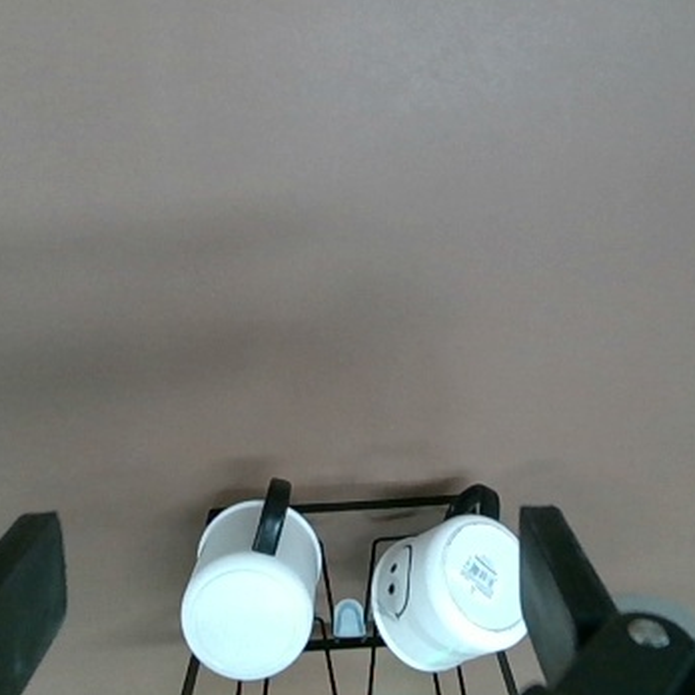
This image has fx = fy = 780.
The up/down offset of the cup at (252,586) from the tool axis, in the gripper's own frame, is 20 centimeters down.
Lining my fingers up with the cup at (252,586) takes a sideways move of 5 centimeters left.
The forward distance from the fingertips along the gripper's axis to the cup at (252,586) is 31 centimeters.
